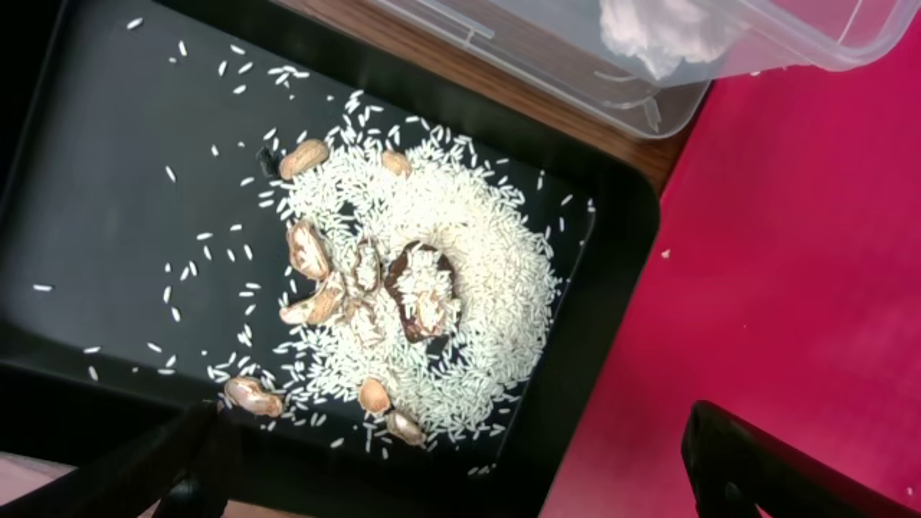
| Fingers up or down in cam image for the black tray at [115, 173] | up |
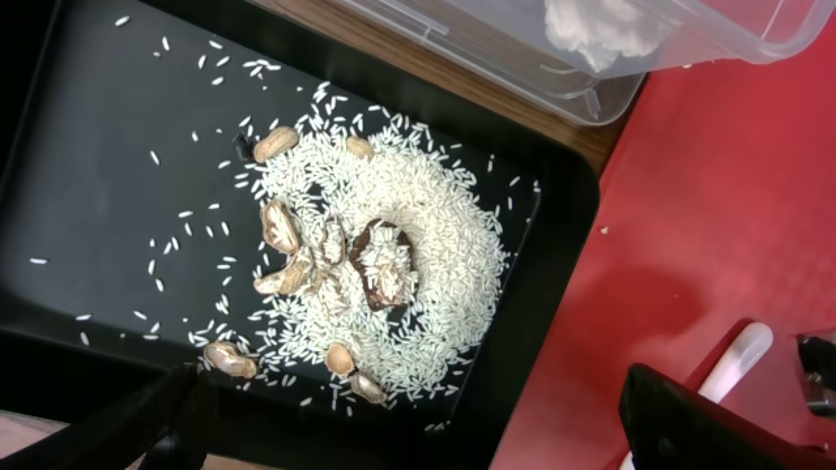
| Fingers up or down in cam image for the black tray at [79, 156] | up |
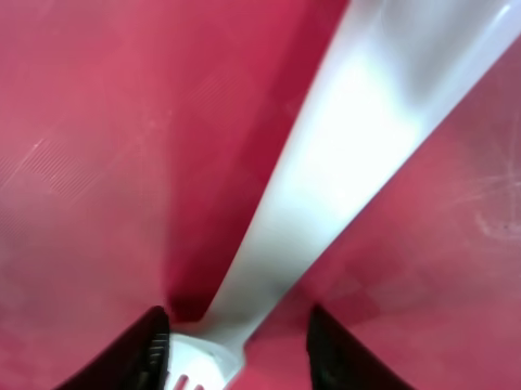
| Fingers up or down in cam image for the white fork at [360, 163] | up |
